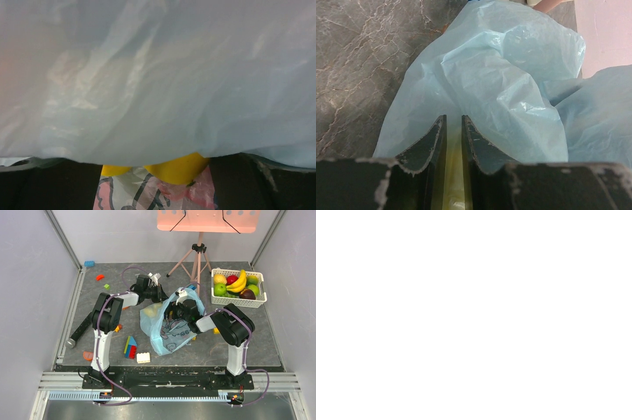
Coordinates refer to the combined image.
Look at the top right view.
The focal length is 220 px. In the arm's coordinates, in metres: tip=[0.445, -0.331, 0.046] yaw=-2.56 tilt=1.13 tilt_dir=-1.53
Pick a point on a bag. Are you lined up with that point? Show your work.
Bag: pixel (501, 81)
Where the gripper would land if lowered straight down: (453, 118)
Error right in the picture ~ 0.014 m
Error up in the picture ~ 0.025 m
Picture right, in the arm's axes = (cos(yaw), sin(yaw)) = (cos(-2.56), sin(-2.56)) = (-0.836, -0.549)
Picture up, in the arm's axes = (-sin(yaw), cos(yaw)) = (0.549, -0.836)
Move = error right * picture right + error up * picture up = 0.014 * (-0.836, -0.549) + 0.025 * (0.549, -0.836) = (0.002, -0.029) m
New position = tip + move = (0.445, -0.331) + (0.002, -0.029) = (0.447, -0.360) m
Length of the move = sqrt(0.002**2 + (-0.029)**2) = 0.029 m
Lined up (within 0.02 m)? 0.029 >= 0.02, so no
